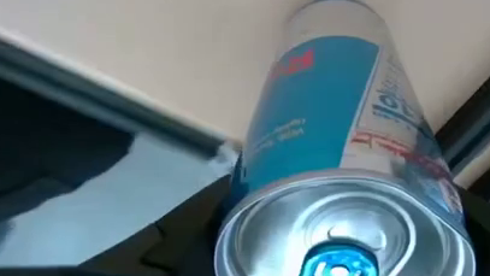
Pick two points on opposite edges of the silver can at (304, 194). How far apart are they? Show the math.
Actual span ~ 4.9 cm
Edge pixels: (220, 231), (433, 139)
Apparent span = sqrt((433 - 220)**2 + (231 - 139)**2) = 232 px
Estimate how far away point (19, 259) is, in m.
0.273
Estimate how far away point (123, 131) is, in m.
0.219
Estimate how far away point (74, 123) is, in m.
0.220
